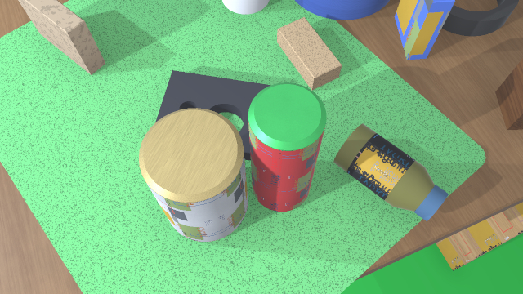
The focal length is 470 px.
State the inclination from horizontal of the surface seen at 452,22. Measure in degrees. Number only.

90

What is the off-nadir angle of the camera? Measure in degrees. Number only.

26

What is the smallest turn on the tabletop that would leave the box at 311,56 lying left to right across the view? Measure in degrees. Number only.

61

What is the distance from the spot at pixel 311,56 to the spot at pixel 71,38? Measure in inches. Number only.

9.1

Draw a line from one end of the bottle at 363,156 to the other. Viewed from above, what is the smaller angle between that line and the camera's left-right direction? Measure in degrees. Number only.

41

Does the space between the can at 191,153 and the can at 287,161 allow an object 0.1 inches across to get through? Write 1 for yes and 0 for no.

1

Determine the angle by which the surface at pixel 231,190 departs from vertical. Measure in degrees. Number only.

0

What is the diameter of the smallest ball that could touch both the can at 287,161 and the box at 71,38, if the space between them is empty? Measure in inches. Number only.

8.0

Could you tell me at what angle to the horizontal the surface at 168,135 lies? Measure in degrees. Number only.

0

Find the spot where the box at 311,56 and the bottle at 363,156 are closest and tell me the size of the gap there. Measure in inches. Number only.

2.7

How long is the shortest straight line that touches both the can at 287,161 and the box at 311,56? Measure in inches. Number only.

3.3

